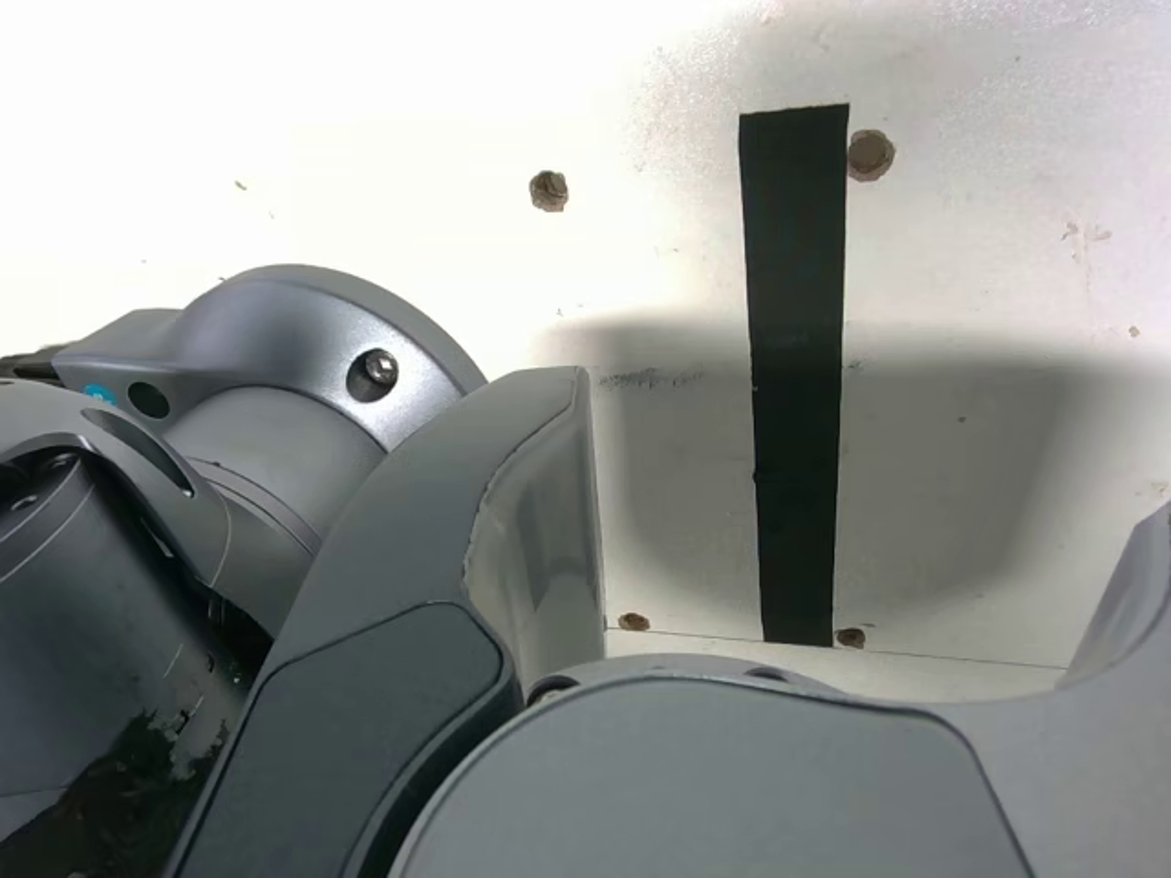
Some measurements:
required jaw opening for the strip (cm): 1.9
